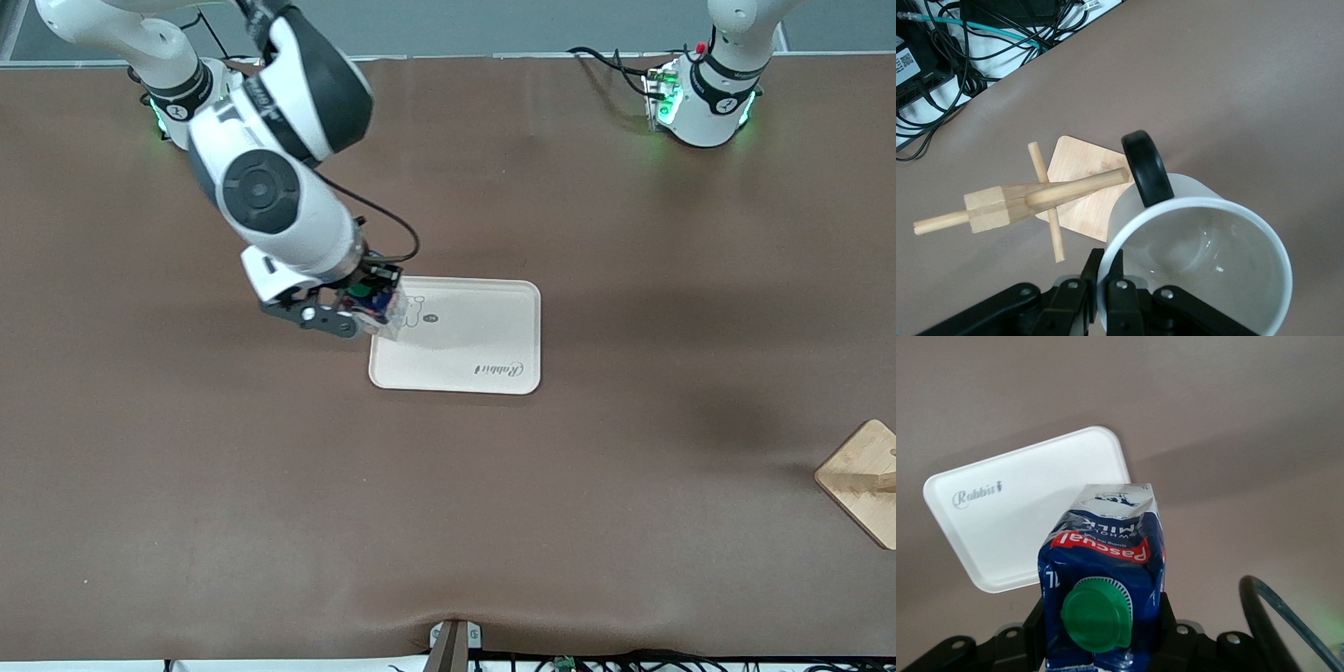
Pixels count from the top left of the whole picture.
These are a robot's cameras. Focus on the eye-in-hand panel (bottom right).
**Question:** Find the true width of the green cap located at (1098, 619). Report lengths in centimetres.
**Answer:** 3.2 centimeters

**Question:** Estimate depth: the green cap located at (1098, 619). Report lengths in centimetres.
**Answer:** 12.3 centimeters

